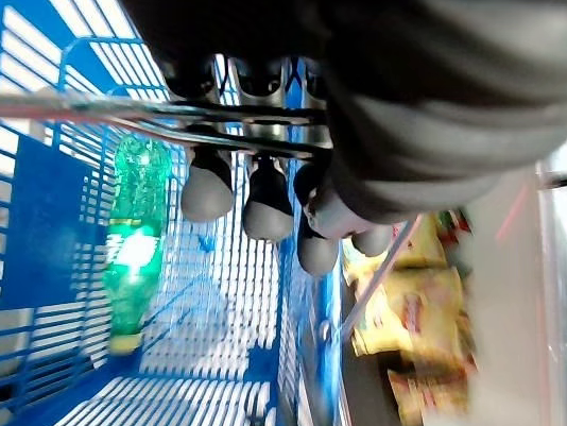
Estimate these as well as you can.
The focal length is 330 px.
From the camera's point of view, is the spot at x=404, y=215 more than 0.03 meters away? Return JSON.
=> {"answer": true}
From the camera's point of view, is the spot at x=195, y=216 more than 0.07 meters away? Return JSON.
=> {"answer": true}
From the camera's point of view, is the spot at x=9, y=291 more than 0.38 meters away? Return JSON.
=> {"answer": false}
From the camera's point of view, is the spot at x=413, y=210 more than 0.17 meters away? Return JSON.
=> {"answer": false}
